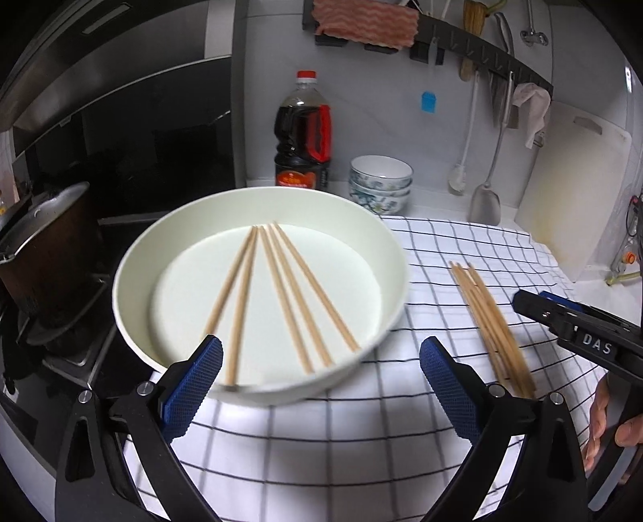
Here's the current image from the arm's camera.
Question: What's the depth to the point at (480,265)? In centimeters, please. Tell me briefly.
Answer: The point at (480,265) sits 35.9 centimeters from the camera.

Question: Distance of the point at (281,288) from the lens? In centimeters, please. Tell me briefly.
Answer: From the lens, the point at (281,288) is about 25.5 centimeters away.

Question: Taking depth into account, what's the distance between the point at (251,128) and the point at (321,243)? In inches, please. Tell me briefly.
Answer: The point at (251,128) and the point at (321,243) sit about 11.7 inches from each other.

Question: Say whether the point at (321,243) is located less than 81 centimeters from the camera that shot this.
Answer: yep

